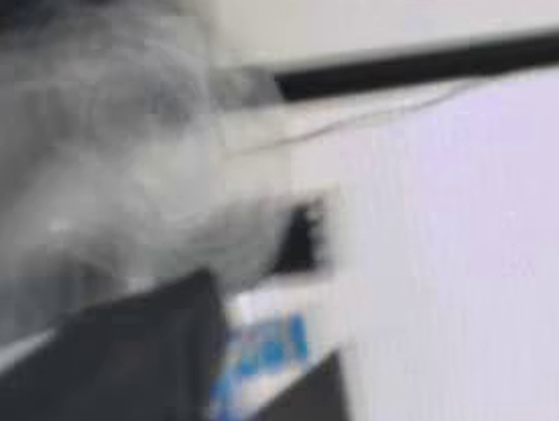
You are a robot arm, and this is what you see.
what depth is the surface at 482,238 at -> About 41.4 inches
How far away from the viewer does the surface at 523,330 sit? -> About 43.1 inches
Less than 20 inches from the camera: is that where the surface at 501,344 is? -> Nope
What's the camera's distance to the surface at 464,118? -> About 39.6 inches
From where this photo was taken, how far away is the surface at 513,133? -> About 40.1 inches
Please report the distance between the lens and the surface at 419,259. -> About 41.2 inches
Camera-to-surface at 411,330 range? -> About 42.2 inches
